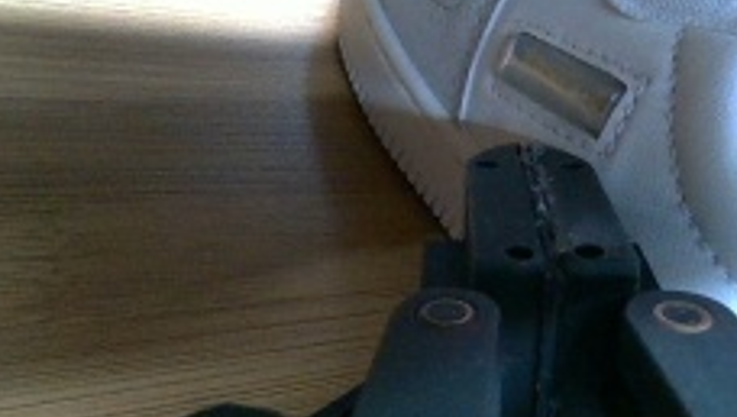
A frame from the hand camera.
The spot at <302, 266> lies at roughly 120 mm from the camera.
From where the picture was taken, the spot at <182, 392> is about 102 mm away.
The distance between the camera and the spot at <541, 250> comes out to 82 mm.
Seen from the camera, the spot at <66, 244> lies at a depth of 110 mm.
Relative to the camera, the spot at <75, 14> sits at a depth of 137 mm.
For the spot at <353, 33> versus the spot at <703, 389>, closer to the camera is the spot at <703, 389>.
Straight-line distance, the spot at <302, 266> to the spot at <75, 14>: 66 mm.
